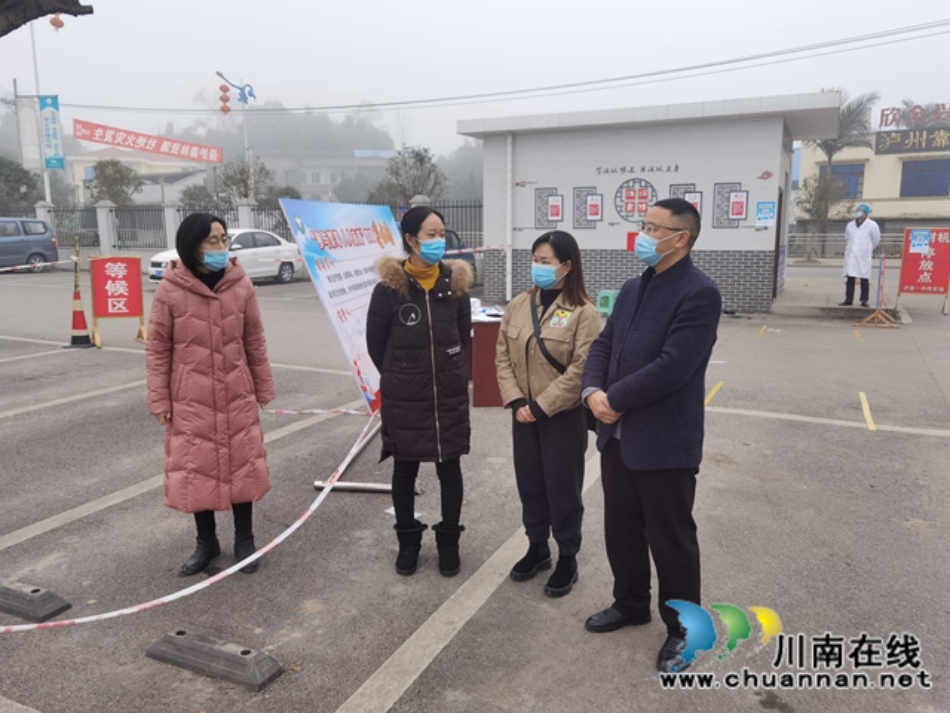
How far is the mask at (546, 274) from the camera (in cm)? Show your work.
Opposite edges: (532, 280), (559, 280)
Actual size ≈ 11.5 cm
Size in the image = 559 − 532 = 27 px
Focal length ≈ 740 px
Distance = focal length × actual size ÷ size in the image = 740 × 11.5 ÷ 27 = 315.2 cm
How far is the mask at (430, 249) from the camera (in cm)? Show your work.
Opposite edges: (418, 251), (444, 251)
Actual size ≈ 11.4 cm
Size in the image = 444 − 418 = 26 px
Distance = focal length × actual size ÷ size in the image = 740 × 11.4 ÷ 26 = 324.5 cm
